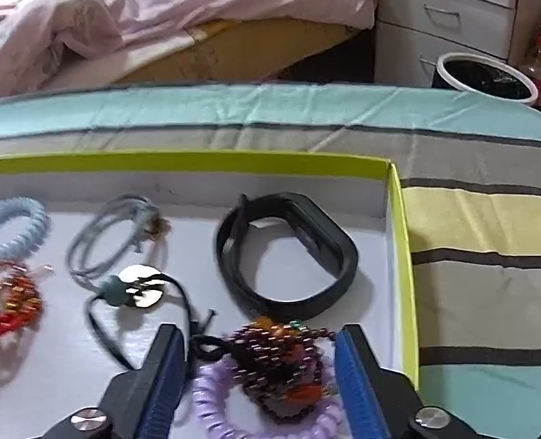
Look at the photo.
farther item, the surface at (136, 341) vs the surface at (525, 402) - The surface at (136, 341)
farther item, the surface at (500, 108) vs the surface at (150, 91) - The surface at (150, 91)
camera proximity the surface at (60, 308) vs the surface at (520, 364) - The surface at (520, 364)
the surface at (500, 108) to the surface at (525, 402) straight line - 21.8 cm
